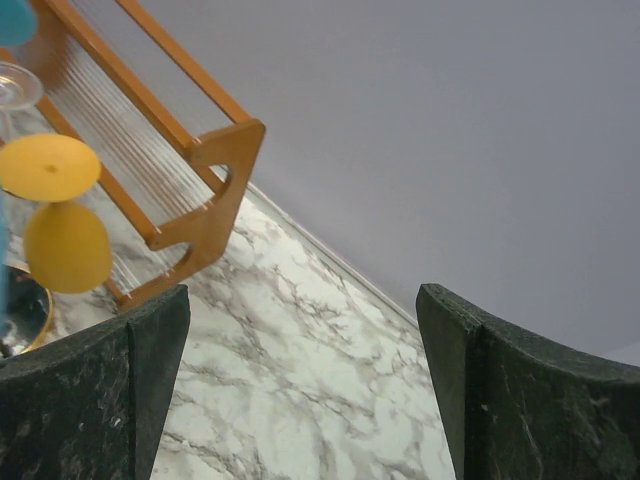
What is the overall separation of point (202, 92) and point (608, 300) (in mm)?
629

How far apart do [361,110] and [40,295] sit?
52.9 cm

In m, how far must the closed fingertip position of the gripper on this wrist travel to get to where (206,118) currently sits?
0.383

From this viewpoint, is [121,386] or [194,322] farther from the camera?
[194,322]

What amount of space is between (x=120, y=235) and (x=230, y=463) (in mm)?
392

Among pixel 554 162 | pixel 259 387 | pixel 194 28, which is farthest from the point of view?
pixel 194 28

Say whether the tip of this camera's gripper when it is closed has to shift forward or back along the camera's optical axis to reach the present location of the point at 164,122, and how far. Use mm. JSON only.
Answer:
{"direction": "forward", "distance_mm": 272}

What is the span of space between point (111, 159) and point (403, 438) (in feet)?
2.292

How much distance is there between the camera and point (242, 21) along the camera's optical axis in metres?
0.627

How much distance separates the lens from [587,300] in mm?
579

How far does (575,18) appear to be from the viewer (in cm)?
41.3

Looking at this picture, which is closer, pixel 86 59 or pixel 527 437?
pixel 527 437

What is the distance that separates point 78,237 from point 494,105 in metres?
0.507

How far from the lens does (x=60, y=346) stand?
0.088 meters

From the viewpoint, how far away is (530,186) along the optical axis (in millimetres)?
533

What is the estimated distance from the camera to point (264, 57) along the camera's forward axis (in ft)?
2.111

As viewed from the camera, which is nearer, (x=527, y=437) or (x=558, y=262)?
(x=527, y=437)

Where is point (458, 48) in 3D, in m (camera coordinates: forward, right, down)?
(0.488, 0.171, -0.241)

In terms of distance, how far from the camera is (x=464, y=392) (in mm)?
103

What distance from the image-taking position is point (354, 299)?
0.751 m

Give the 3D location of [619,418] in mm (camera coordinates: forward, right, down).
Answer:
(54, 41, 24)

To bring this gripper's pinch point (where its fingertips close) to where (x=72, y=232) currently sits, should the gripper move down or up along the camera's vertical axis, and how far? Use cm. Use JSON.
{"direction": "up", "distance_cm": 2.7}

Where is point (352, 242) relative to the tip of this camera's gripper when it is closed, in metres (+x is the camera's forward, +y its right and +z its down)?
(0.618, 0.066, -0.017)

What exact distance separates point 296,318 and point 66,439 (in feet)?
2.021

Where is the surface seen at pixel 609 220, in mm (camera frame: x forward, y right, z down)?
(503, 372, -28)

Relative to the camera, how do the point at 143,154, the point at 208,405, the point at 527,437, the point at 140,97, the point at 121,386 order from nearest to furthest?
the point at 527,437
the point at 121,386
the point at 140,97
the point at 208,405
the point at 143,154

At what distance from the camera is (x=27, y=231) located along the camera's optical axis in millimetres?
393
